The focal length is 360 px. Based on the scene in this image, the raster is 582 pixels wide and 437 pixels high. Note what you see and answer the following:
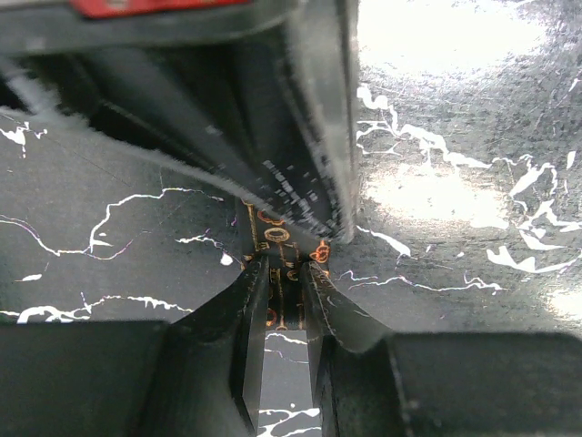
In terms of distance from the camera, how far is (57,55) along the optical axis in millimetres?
68

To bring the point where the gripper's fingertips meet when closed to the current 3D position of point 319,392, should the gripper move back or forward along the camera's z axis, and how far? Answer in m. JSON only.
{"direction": "back", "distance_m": 0.058}

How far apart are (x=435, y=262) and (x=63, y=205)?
0.16 metres

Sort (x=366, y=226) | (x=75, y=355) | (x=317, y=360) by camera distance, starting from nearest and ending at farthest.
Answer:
(x=75, y=355)
(x=317, y=360)
(x=366, y=226)

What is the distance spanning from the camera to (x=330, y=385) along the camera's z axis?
68 mm

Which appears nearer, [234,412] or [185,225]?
[234,412]

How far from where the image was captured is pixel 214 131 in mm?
74

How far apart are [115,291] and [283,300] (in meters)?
0.08

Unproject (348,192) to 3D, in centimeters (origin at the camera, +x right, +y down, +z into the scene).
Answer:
(1.4, -0.7, 8.6)

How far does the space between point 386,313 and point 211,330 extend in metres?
0.11

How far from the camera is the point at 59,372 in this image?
3.1 cm

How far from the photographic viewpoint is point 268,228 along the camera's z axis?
0.468 ft

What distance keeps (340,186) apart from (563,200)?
11.1 cm

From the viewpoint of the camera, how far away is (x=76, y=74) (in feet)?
0.23

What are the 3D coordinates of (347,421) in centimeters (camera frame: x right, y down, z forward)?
(1.0, 3.6, 6.4)

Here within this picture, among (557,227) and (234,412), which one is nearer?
(234,412)

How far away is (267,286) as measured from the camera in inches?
5.42

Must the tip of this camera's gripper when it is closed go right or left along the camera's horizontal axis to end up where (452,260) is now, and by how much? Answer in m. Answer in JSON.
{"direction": "right", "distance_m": 0.070}

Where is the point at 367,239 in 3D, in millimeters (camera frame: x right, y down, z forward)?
(32, 8, 150)

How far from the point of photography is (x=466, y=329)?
16.4 cm

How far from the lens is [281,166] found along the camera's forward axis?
0.09 meters

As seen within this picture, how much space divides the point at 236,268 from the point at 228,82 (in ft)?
0.34

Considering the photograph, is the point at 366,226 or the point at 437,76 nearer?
the point at 437,76

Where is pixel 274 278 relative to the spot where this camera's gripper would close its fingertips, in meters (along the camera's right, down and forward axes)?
(-0.006, 0.005, 0.003)

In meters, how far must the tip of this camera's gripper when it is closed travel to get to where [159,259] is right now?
0.06

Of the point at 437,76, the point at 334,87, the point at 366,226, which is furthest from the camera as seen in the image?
the point at 366,226

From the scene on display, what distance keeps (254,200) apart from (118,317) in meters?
0.12
